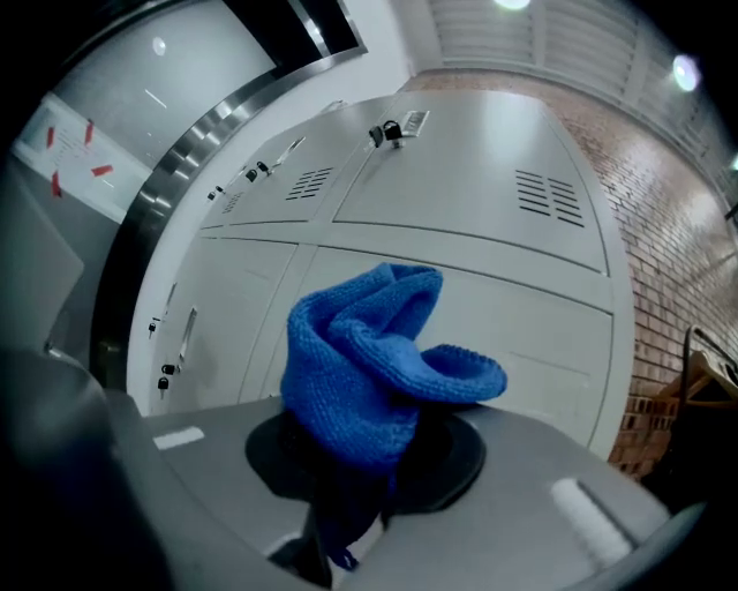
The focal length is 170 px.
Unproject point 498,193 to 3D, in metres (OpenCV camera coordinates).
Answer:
(0.115, -0.091, 0.123)

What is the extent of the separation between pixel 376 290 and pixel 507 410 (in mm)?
106

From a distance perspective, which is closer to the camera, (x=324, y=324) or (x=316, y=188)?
(x=324, y=324)

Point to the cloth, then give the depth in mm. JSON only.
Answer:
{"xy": [367, 360], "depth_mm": 61}

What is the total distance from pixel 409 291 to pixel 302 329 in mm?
49

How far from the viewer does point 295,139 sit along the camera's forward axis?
1.174 ft

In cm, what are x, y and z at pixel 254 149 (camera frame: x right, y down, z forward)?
(-47.8, -59.9, 51.2)

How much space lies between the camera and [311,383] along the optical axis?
0.06 m

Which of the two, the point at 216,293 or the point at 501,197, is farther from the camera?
the point at 216,293

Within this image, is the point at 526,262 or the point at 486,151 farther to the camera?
the point at 486,151

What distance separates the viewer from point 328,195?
0.643 feet

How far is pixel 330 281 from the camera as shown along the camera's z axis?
0.15 m

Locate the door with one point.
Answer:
(541, 336)

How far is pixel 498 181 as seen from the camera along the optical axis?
0.414ft

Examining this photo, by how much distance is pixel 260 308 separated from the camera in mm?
170

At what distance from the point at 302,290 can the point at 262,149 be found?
0.71m

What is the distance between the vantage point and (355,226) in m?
0.16

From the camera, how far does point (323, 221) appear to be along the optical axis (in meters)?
0.18

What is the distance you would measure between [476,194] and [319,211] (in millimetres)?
166
